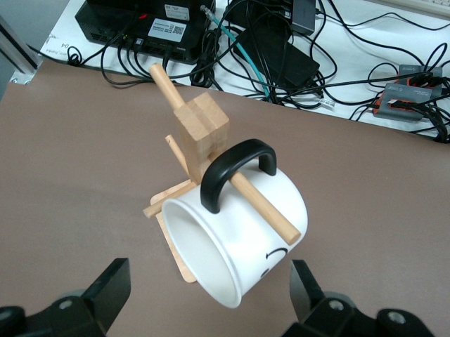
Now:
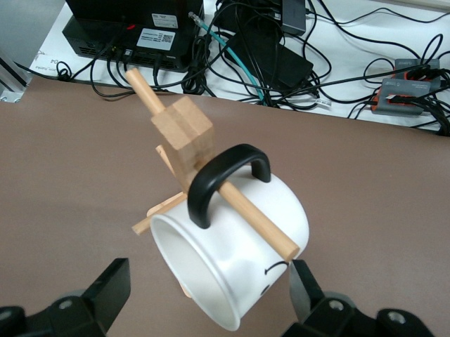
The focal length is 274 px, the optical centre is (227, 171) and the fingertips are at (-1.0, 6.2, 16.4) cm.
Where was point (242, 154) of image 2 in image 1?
[253, 148]
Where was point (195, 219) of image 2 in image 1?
[206, 204]
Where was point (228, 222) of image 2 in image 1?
[237, 208]
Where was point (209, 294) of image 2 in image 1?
[213, 273]
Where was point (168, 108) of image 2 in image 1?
[189, 102]
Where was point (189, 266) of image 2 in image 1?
[195, 248]
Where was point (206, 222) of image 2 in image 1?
[216, 208]
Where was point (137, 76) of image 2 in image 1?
[160, 71]
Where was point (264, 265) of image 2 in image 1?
[266, 250]
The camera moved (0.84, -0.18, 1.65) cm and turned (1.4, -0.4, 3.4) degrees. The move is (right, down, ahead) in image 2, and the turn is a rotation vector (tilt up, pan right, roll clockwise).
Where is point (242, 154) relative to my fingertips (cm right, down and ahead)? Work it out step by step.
In image 1: (253, 148)
Lens distortion: small, but the parallax is too slight for a reliable depth
Depth ≈ 15.5 cm
Right of the camera = (x - centre x) * depth / focal length = (242 - 227) * 15.5 / 274 = 0.8 cm
Down from the camera = (y - centre y) * depth / focal length = (154 - 171) * 15.5 / 274 = -1.0 cm
Offset = (right, down, depth) - fingertips = (0.8, -1.0, 15.5) - (-1.0, 6.2, 16.4) = (1.8, -7.2, -0.9) cm
Would the fingertips close on that exact spot? no
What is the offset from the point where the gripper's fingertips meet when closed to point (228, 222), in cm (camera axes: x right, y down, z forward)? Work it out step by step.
In image 1: (237, 208)
Lens distortion: small
With the camera's turn undone = (237, 208) rotated by (-1.4, 0.4, -3.4) degrees = (241, 214)
Parallax in x = 241 - 228 = 13 px
Pixels from centre = 241 - 227 = 14 px
Depth = (focal length * move right - pixels from centre * move ahead) / parallax = (274 * 0.84 - 14 * 1.65) / 13 = (230.16 - 23.1) / 13 = 207.06 / 13 = 15.9 cm
Right of the camera = (x - centre x) * depth / focal length = (228 - 227) * 15.9 / 274 = 0.1 cm
Down from the camera = (y - centre y) * depth / focal length = (222 - 171) * 15.9 / 274 = 3.0 cm
Offset = (right, down, depth) - fingertips = (0.1, 3.0, 15.9) - (-1.0, 6.2, 16.4) = (1.1, -3.2, -0.5) cm
Would the fingertips close on that exact spot? no
